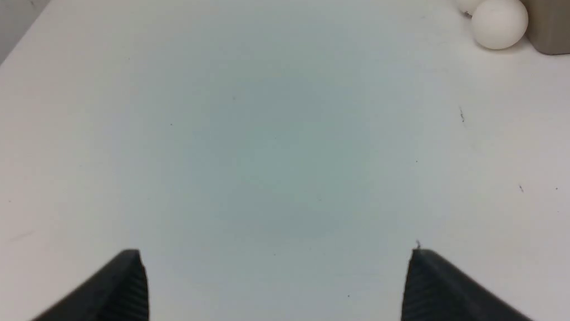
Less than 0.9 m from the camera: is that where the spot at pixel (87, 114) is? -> Yes.
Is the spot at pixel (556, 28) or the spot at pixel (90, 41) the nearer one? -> That's the spot at pixel (556, 28).
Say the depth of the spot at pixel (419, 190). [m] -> It's about 0.305 m away.
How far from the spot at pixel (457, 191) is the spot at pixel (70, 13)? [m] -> Best guess: 0.437 m.
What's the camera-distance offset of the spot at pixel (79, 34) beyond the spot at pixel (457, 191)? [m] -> By about 0.189 m.
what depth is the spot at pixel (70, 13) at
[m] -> The depth is 0.528 m.
